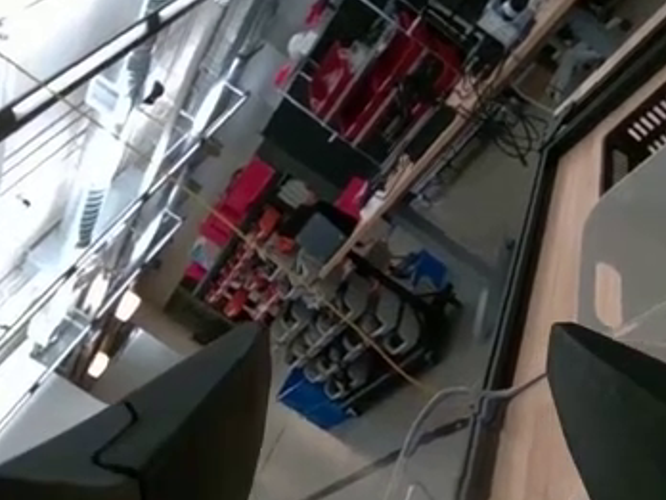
Work out which of pixel (134, 347) and pixel (301, 491) is closer to the camera.
Answer: Should be pixel (301, 491).
distance from camera to pixel (282, 23)? No need to be exact.
Answer: Its depth is about 4.8m.
Tell me which of pixel (6, 240) and pixel (134, 27) sits nearer to the lens.
Answer: Should be pixel (134, 27).
I'm wondering how far pixel (305, 215) is from pixel (282, 23). No need to be exact.
Answer: Looks like 2.6m.
Please report the distance between the lens and pixel (305, 215). No need to be exact.
Answer: It's 2.8m away.
